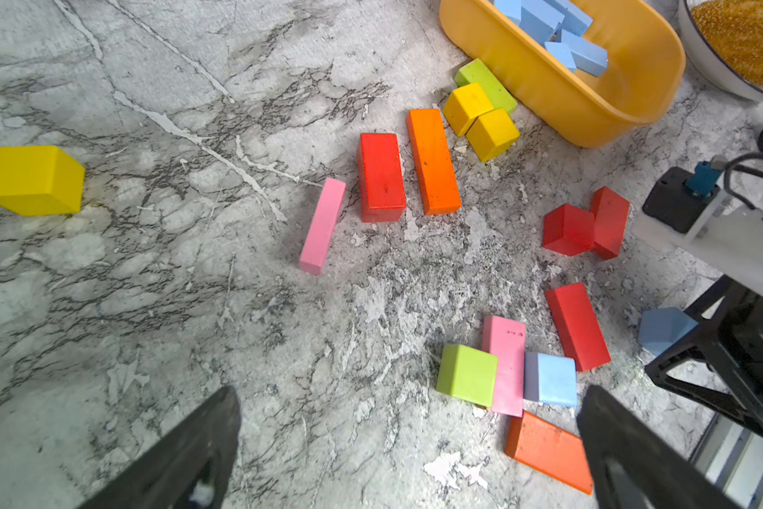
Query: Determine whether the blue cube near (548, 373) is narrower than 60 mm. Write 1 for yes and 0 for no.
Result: 1
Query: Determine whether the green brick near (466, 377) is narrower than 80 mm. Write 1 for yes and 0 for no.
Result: 1
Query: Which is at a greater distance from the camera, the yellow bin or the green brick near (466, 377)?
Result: the yellow bin
